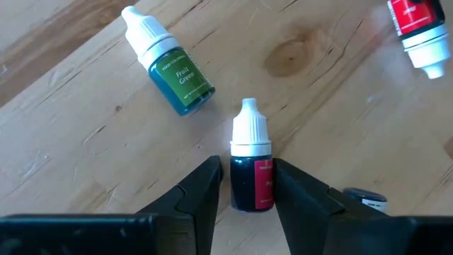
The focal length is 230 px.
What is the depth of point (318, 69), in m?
0.11
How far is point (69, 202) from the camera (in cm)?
9.4
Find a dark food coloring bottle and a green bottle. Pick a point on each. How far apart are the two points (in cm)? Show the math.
Dark food coloring bottle: at (251, 173), depth ≈ 8.9 cm
Green bottle: at (173, 71), depth ≈ 8.4 cm
Difference in the image plane ≈ 4.8 cm
Depth difference = 8.9 - 8.4 = 0.5 cm
Distance = sqrt(difference in the image plane^2 + depth difference^2) = sqrt(4.8^2 + 0.5^2) = 4.8 cm
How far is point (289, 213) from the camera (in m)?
0.08
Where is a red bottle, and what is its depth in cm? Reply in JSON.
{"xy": [417, 29], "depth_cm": 11.0}
